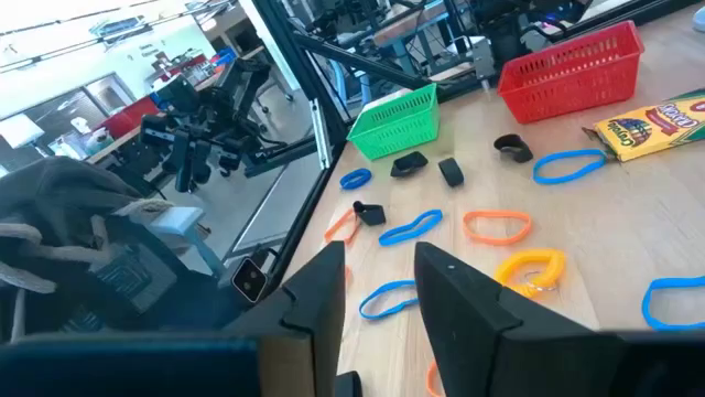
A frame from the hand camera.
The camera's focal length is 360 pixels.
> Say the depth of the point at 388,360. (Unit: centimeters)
29.4 cm
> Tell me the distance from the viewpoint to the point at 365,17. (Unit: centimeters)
217.2 cm
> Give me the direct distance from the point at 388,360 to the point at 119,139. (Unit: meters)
3.623 m
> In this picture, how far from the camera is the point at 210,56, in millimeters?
4213 mm
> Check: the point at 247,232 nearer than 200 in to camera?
Yes
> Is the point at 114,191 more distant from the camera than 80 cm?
Yes
